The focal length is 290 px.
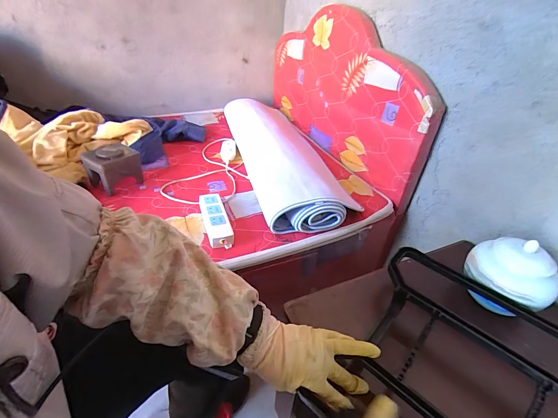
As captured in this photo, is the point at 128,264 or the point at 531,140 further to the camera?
the point at 531,140

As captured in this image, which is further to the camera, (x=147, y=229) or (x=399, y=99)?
(x=399, y=99)

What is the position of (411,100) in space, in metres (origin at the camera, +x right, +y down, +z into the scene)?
(0.312, -0.257, 0.683)

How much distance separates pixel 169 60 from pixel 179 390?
108.6 centimetres

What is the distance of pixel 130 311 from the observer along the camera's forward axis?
0.29 metres

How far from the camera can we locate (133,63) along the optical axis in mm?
1066

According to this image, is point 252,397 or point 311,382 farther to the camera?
point 252,397

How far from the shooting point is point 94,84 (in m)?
1.04

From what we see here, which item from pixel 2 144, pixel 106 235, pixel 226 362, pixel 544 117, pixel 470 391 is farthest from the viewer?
pixel 544 117

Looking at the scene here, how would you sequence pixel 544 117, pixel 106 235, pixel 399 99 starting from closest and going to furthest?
pixel 106 235, pixel 544 117, pixel 399 99

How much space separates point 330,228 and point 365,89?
430mm

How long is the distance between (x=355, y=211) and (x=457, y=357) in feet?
1.20

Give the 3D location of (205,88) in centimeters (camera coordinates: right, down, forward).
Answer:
(-30.2, -50.1, 119.5)

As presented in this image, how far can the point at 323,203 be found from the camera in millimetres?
661

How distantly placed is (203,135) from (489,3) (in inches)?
34.96

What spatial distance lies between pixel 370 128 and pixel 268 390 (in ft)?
2.60

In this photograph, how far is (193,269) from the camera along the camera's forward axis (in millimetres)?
329

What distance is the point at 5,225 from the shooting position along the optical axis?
197mm

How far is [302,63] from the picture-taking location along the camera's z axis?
42.53 inches

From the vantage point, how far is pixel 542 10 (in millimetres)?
482

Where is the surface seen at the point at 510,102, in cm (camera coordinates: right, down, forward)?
(43.8, -20.1, 54.7)

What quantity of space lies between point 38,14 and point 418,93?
1163 mm

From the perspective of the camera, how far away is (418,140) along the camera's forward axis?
70.8cm
